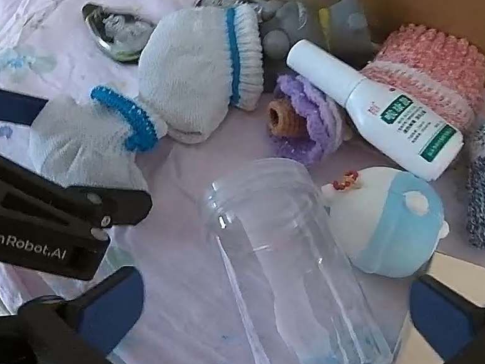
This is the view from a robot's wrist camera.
Does the white bottle at (x=399, y=125) surpass 1 cm in width?
[A] No
[B] Yes
-> [B]
Between the beige card at (x=475, y=283) and the small white-and-blue plush at (x=388, y=221), what's the distance?
[A] 4.7 cm
[B] 8.3 cm
-> [A]
Please report the distance between the lens and the beige card at (x=475, y=283).
[A] 29.2 cm
[B] 17.4 cm
[C] 48.9 cm
[D] 10.4 cm
-> [B]
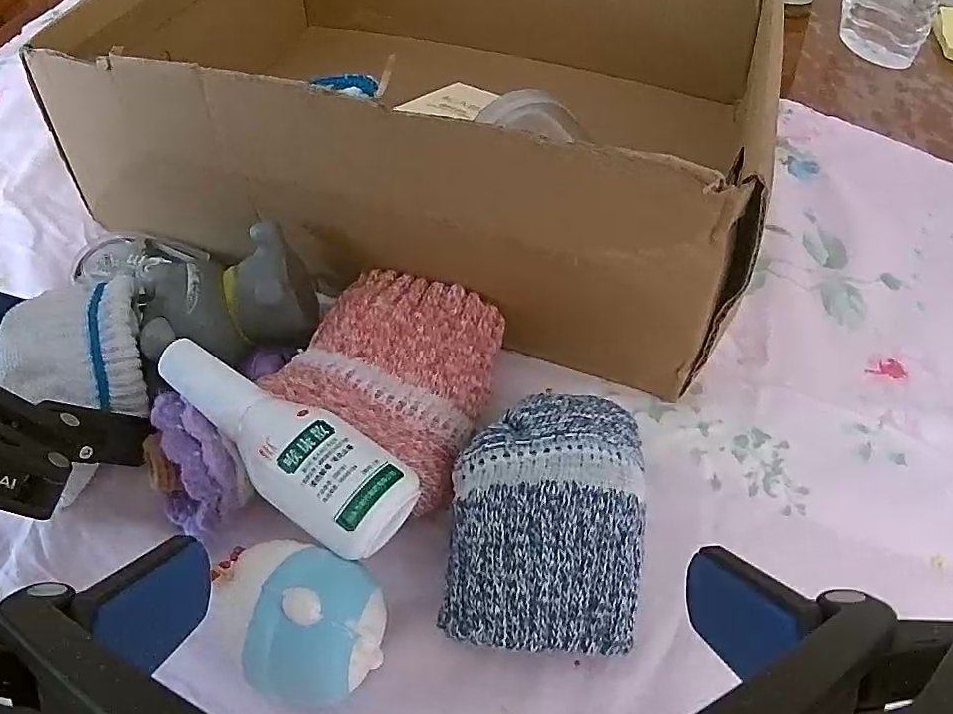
Does the blue-grey knitted roll at (x=545, y=545) surpass 4 cm in width?
[A] Yes
[B] No
-> [A]
Between the blue-grey knitted roll at (x=545, y=545) and the box at (x=612, y=248), what's the distance?
[A] 8.8 cm
[B] 17.8 cm
-> [A]
Please report the distance between the lens and the box at (x=612, y=248).
[A] 21.4 cm
[B] 37.5 cm
-> [A]
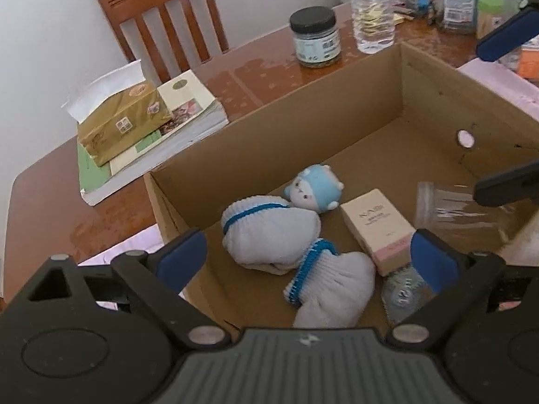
Does the dark-lidded jar at (x=316, y=40) surpass 3 cm in width?
[A] Yes
[B] No
-> [A]
Between the cardboard box at (x=383, y=120) and the tissue box at (x=135, y=111), what's the distance?
[A] 31.9 cm
[B] 58.4 cm
-> [A]
Please report the distance between the lens and the dark-lidded jar at (x=316, y=40).
[A] 26.7 cm
[B] 49.1 cm
[C] 14.5 cm
[D] 7.9 cm
-> [B]
